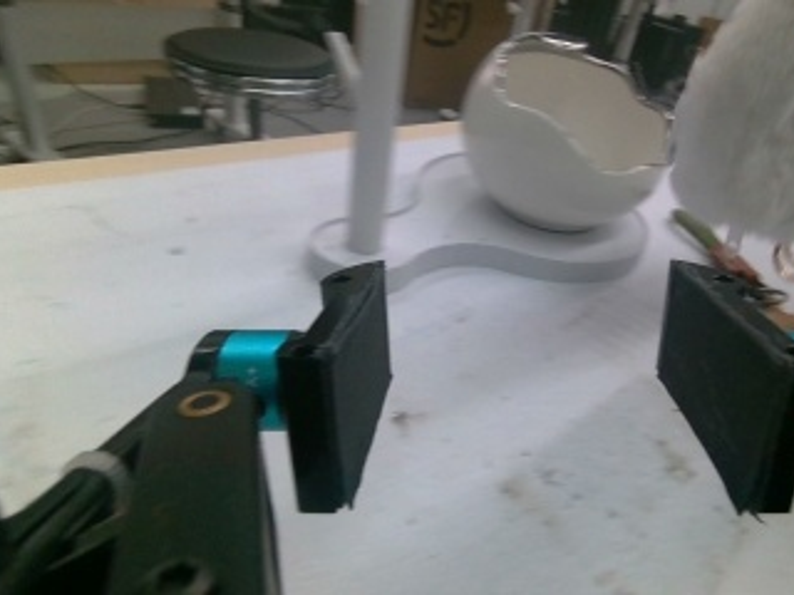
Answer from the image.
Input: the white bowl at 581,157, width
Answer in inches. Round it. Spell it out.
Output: Five inches
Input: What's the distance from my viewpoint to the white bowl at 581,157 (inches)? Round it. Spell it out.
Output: Twelve inches
